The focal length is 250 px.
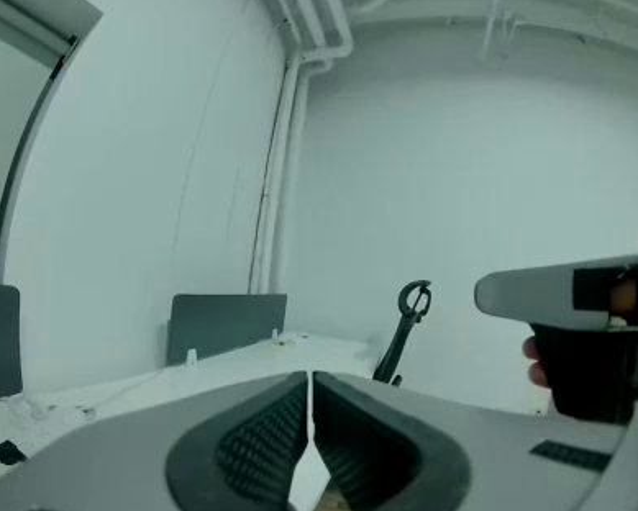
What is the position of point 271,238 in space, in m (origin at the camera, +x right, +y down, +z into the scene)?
(-0.266, -0.096, 1.368)

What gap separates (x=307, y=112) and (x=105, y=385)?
2034mm

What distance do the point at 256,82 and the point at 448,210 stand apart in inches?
54.54

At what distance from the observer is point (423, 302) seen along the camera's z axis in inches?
45.05

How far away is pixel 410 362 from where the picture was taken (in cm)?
140.8

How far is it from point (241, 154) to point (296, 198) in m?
0.585

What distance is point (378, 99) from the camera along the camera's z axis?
1.673 meters

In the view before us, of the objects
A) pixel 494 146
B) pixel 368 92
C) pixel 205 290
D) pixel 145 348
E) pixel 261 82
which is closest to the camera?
pixel 145 348

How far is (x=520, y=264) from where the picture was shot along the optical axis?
1.300 meters

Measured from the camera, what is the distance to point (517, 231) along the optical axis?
4.344 ft

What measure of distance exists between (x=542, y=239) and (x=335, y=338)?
145.9 centimetres

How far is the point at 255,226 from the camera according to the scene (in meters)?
1.338

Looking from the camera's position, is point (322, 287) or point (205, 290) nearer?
point (205, 290)

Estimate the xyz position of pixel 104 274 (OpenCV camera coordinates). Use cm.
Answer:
(-60.9, 5.5, 57.0)

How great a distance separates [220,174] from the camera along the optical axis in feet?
3.411

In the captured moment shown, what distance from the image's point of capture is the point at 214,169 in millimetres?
992

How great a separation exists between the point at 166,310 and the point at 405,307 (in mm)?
906

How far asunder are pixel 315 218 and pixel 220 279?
0.796 meters

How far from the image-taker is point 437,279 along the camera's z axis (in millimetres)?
1433

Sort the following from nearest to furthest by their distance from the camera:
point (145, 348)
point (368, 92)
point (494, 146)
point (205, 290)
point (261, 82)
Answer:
point (145, 348) → point (205, 290) → point (261, 82) → point (494, 146) → point (368, 92)

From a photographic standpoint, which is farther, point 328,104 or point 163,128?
point 328,104

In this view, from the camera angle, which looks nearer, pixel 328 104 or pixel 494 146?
pixel 494 146

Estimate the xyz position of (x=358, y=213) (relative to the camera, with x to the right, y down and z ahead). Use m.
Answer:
(0.257, -0.272, 1.595)
